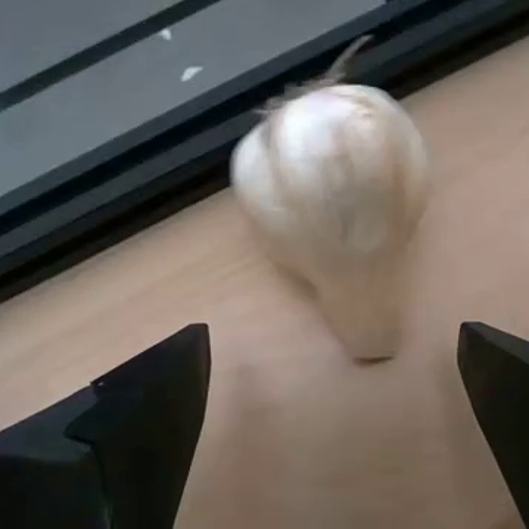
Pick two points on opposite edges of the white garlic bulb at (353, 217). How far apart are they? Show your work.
Real size ≈ 3.9 cm
Endpoints: (283, 267), (426, 167)
Size in pixels = √((426 − 283)² + (267 − 167)²) = 174 px
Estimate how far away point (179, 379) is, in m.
0.09
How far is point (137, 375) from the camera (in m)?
0.08
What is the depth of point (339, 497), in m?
0.11
